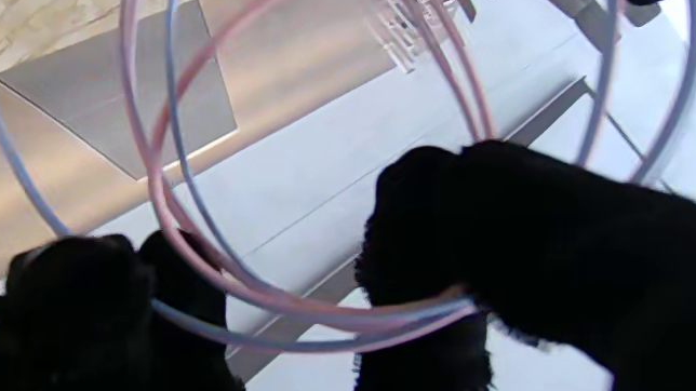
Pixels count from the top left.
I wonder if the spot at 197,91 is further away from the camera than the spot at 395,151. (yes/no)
No
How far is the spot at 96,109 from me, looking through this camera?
46.4cm
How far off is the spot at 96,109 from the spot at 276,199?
18.1cm
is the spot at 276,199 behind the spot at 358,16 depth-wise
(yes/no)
No
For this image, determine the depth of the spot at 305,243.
55.5cm
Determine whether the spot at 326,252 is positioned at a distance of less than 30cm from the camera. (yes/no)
No
